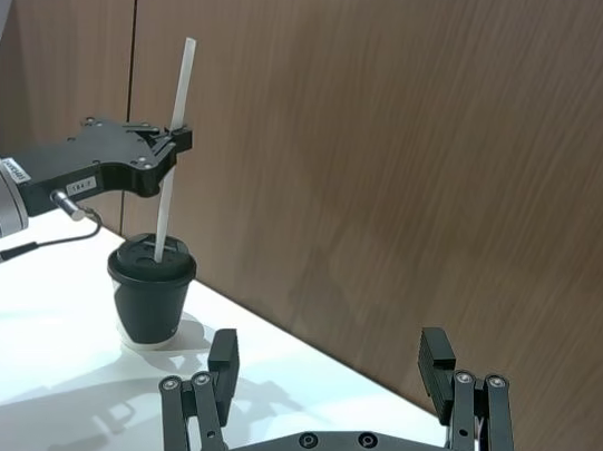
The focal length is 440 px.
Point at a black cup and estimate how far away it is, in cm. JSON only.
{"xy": [149, 288], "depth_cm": 42.2}
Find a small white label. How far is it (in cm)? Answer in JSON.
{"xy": [16, 172], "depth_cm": 27.7}
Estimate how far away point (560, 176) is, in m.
0.36
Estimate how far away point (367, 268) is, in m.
0.48
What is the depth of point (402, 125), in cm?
42.1
